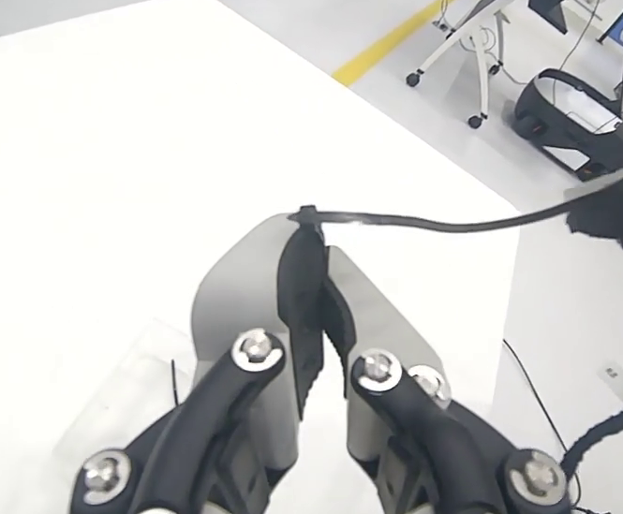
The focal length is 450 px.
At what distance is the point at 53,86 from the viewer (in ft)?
1.39

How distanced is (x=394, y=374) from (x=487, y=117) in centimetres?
276.6

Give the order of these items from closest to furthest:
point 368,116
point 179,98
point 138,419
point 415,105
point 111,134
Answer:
point 138,419
point 111,134
point 179,98
point 368,116
point 415,105

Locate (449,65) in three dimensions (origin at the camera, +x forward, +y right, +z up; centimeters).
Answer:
(281.2, 88.1, 123.2)

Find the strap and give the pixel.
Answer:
(440, 224)

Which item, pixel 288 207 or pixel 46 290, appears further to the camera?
pixel 288 207

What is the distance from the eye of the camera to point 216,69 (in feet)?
1.83

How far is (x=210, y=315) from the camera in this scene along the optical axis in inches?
3.98

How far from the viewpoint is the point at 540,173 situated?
234.5cm

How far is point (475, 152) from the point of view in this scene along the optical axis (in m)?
2.22

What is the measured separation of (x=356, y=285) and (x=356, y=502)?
0.25m

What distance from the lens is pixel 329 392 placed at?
1.136ft

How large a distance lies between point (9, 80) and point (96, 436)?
0.34 m

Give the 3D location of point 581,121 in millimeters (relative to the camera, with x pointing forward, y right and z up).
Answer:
(2269, 1407, 710)

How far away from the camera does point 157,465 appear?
0.232ft

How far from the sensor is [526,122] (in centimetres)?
246.4

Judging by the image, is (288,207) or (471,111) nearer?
(288,207)

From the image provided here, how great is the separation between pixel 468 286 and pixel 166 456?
1.547ft
